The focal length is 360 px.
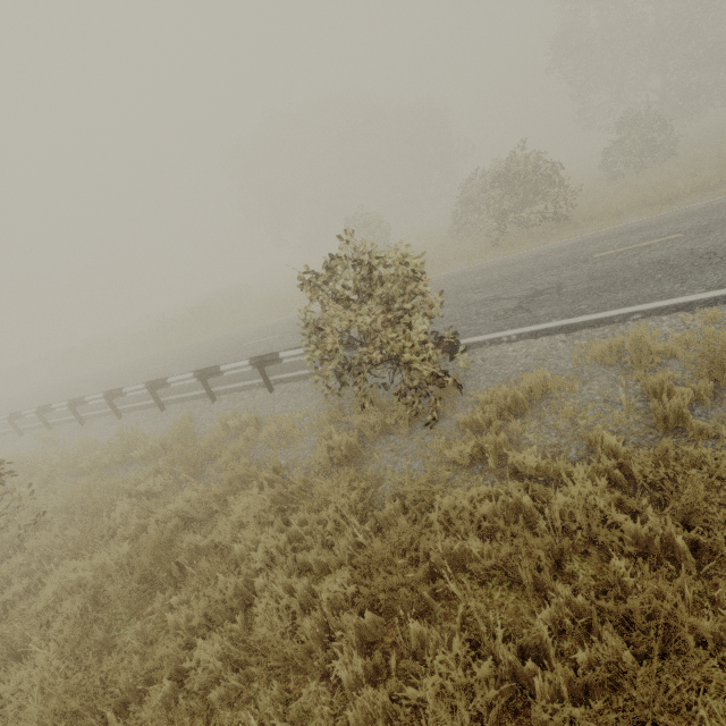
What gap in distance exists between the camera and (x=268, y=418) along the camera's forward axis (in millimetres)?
7324

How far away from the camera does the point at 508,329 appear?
7172mm

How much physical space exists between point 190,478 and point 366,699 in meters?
4.53

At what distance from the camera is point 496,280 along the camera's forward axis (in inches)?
400

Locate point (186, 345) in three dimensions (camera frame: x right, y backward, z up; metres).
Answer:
(-9.52, -19.59, 0.95)

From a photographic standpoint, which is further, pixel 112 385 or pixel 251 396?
pixel 112 385

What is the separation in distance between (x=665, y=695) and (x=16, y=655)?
614 cm

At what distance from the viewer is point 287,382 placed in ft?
29.8

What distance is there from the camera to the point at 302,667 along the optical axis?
3123 mm

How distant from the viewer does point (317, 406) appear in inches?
284

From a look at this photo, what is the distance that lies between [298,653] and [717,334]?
21.2 feet

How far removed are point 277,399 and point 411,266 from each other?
4763 millimetres

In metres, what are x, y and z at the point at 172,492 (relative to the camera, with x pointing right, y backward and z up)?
(-3.33, -6.37, -2.28)

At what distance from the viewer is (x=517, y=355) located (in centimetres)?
643

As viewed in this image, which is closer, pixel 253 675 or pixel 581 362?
pixel 253 675

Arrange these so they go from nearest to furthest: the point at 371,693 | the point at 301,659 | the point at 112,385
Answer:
the point at 371,693 < the point at 301,659 < the point at 112,385

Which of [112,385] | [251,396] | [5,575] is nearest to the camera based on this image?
[5,575]

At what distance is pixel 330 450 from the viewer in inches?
222
